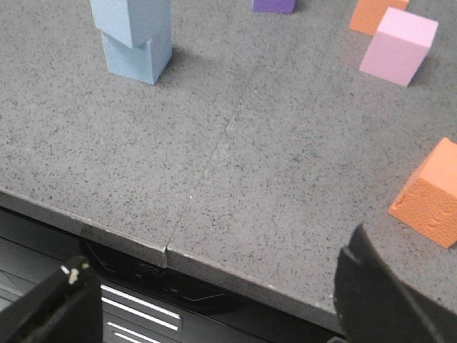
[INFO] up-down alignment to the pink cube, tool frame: Up by 6.7 cm.
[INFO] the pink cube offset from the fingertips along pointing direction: 37.2 cm.
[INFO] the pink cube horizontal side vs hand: Right.
